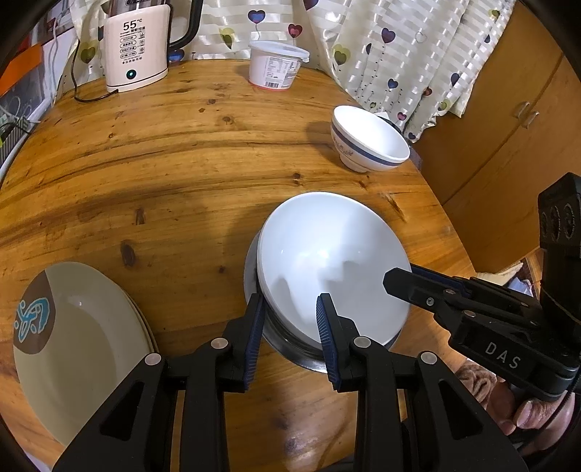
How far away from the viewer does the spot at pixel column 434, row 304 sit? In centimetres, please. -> Depth: 10.6 cm.
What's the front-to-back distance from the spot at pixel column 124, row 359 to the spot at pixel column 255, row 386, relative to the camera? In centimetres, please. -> 4.0 cm behind.
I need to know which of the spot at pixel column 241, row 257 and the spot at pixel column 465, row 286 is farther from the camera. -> The spot at pixel column 241, row 257 is further.
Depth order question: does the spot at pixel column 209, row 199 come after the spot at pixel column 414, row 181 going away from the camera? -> No
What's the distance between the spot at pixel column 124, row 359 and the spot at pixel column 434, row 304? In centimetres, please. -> That's roughly 19.3 cm.
